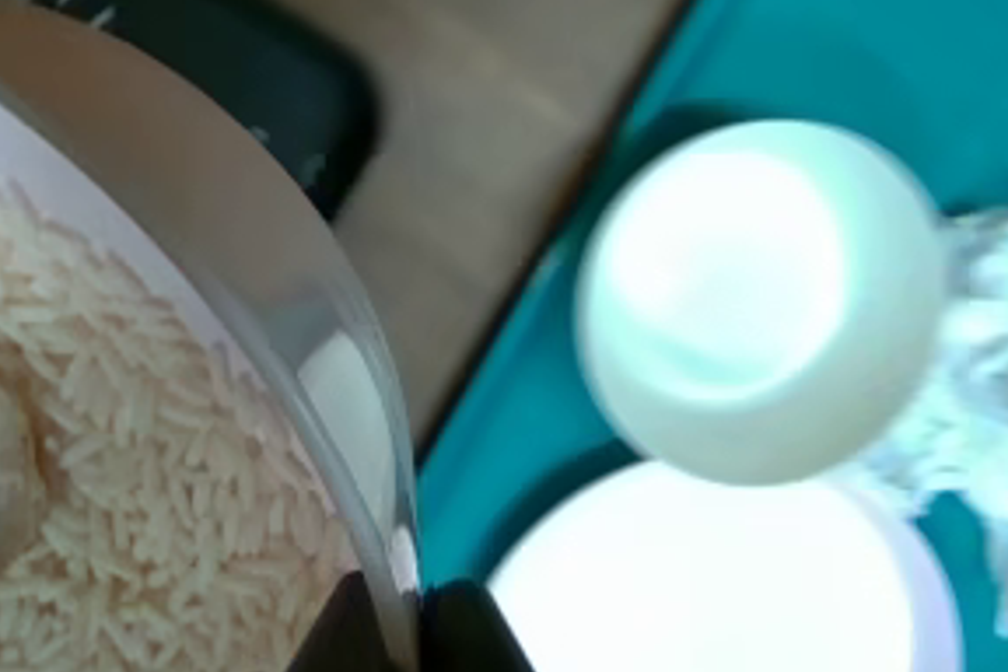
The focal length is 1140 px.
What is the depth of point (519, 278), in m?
0.399
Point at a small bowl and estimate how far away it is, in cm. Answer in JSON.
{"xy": [764, 271], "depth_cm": 38.6}
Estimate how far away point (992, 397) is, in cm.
39.0
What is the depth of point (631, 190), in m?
0.370
